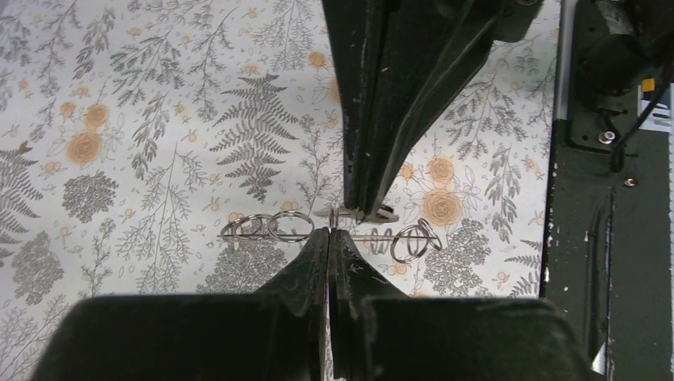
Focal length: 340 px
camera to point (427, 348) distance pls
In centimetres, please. That's 3.0 cm.
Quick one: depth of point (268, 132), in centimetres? I'd say 39.1 cm.
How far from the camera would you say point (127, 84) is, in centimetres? Close to 41.1 cm.
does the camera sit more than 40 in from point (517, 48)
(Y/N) N
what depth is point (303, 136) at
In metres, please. Point (303, 136) sits about 0.388 m away.
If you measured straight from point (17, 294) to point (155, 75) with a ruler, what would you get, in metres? Roughly 0.281 m in a straight line.
